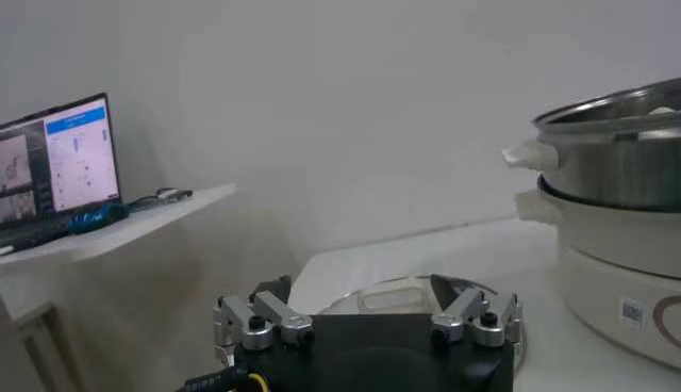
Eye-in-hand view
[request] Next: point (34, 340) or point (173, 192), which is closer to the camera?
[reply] point (173, 192)
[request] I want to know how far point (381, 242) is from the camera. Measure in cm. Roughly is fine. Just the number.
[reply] 81
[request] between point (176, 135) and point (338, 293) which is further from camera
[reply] point (176, 135)
